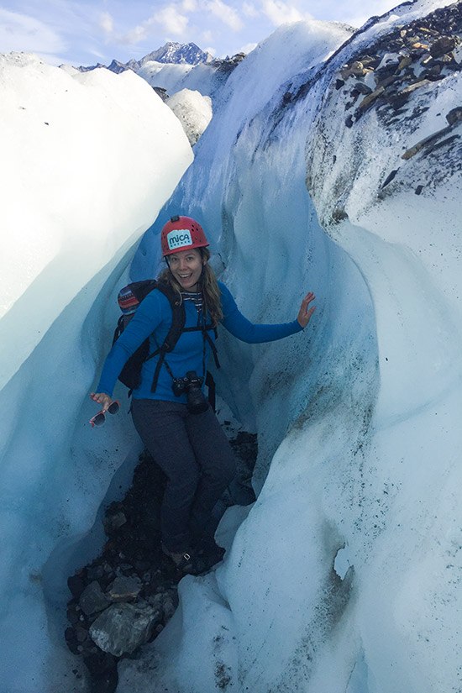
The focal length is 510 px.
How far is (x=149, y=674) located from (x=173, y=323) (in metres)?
1.84

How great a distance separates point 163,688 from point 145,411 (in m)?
1.40

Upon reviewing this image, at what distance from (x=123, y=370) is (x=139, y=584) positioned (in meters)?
1.28

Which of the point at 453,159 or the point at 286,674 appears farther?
the point at 286,674

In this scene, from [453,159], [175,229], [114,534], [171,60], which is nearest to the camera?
[453,159]

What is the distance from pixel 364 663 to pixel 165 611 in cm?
138

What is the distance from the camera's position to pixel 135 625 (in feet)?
8.96

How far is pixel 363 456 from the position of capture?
6.89 ft

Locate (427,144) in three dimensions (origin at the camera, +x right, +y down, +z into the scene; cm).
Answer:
(73, -75, 188)

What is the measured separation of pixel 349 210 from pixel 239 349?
79.1 inches

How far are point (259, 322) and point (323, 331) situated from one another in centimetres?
89

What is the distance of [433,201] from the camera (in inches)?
70.9

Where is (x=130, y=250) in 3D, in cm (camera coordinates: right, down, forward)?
(-74, -71, 374)

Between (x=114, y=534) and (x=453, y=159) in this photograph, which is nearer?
(x=453, y=159)

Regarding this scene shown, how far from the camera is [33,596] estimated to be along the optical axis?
2709 mm

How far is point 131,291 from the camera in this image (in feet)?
9.91

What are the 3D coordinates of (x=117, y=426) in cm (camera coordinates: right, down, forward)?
(-78, 55, 346)

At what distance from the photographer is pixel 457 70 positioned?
2178 mm

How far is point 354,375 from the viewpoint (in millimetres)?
2418

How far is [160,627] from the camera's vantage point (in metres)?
2.84

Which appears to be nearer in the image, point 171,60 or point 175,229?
point 175,229

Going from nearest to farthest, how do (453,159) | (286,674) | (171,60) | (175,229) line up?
(453,159) < (286,674) < (175,229) < (171,60)

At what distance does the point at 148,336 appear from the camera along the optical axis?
2.83m
